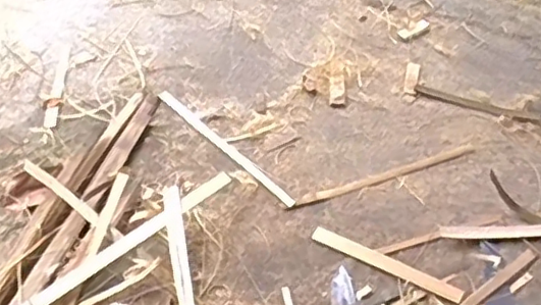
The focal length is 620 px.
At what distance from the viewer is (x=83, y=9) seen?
1.293m

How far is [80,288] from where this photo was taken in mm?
864

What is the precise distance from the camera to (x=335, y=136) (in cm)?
105.5

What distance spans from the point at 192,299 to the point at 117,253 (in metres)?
0.128

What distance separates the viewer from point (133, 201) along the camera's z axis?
0.957m

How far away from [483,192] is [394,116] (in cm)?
20.8

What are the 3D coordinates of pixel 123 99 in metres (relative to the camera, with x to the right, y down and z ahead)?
(-0.252, -0.091, 1.102)

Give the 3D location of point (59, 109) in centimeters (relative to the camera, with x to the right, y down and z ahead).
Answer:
(-35.7, -7.3, 109.6)

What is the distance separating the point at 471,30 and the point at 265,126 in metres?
0.495

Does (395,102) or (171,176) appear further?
(395,102)

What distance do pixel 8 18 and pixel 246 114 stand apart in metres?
0.544

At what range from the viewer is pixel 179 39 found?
4.019 ft

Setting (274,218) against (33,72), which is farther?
(33,72)

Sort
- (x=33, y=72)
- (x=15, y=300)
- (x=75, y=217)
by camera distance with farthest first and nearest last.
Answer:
(x=33, y=72) → (x=75, y=217) → (x=15, y=300)

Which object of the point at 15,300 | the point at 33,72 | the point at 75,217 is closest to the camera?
the point at 15,300

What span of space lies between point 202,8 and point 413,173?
0.575 m

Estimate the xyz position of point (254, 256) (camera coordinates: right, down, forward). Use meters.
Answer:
(-0.023, 0.149, 0.899)

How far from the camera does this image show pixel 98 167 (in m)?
0.996

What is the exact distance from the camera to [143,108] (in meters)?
1.075

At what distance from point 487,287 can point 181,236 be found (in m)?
0.429

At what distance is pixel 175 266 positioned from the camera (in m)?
0.844

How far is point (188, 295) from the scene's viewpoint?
82.2 cm

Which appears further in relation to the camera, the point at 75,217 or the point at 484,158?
the point at 484,158
